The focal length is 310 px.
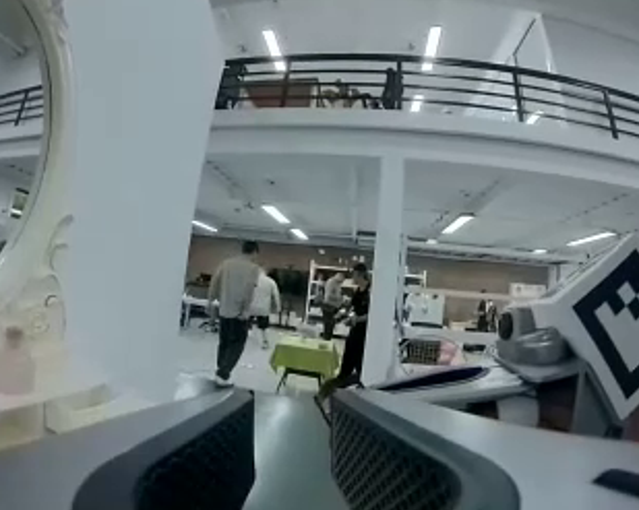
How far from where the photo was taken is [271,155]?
3.183m

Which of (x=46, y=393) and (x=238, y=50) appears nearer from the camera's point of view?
(x=46, y=393)

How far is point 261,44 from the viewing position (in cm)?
465.0

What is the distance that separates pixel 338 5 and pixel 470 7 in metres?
2.006

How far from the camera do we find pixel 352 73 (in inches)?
130.54

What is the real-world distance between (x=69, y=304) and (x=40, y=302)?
0.264 ft

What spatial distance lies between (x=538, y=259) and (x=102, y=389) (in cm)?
691.2

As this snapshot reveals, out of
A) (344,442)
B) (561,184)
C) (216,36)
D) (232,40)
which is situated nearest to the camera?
(344,442)

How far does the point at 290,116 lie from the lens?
2.984m

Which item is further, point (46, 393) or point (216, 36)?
point (216, 36)

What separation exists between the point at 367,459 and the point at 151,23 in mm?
1032

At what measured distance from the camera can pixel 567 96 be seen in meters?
2.990

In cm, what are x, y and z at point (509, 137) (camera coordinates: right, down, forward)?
(185.6, -111.6, 266.4)

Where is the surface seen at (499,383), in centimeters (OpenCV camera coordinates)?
(8.8, 6.3, 13.8)

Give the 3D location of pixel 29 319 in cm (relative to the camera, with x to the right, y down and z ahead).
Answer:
(-53.7, 12.9, 44.7)

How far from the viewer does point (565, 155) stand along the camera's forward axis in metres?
2.689

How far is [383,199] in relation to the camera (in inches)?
109.62

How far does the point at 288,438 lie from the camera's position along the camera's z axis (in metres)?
1.892

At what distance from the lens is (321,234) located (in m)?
6.064

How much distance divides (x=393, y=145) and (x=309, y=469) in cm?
267.7

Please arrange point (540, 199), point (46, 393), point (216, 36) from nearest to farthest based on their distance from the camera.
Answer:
point (46, 393)
point (216, 36)
point (540, 199)

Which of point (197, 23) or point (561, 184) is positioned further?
point (561, 184)

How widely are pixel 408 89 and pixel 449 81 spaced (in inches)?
21.13
